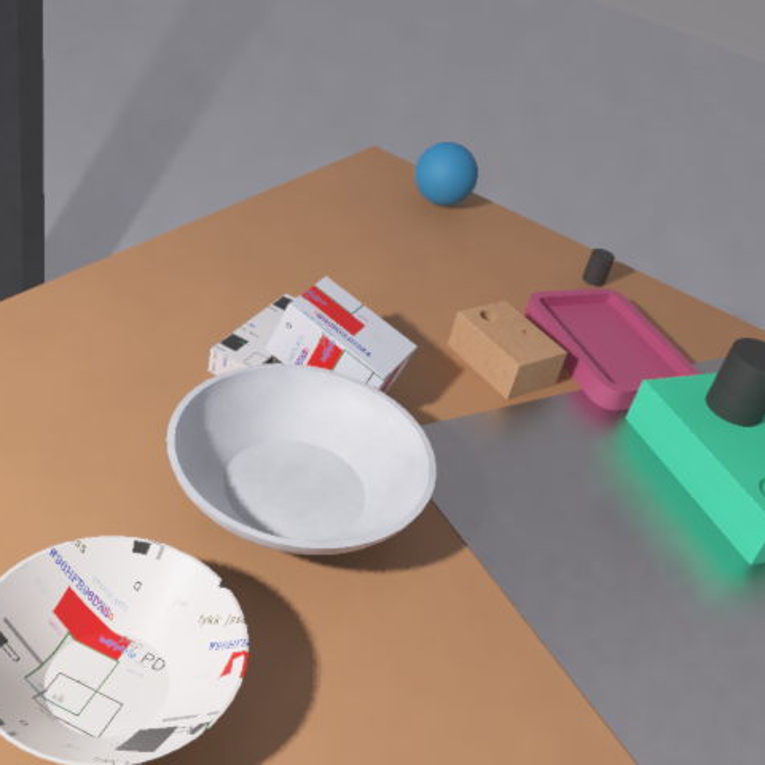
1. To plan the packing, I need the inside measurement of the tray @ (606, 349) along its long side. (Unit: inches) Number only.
4.3
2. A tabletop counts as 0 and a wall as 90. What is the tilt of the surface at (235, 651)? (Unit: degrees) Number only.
46
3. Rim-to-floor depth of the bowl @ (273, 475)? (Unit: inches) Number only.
1.3
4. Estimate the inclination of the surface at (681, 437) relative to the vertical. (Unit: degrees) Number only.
1
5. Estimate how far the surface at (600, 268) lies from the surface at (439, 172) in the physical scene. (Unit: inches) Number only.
6.4
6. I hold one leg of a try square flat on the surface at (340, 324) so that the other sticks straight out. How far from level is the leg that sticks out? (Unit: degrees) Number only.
75
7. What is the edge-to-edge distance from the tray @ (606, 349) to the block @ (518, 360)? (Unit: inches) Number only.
0.7
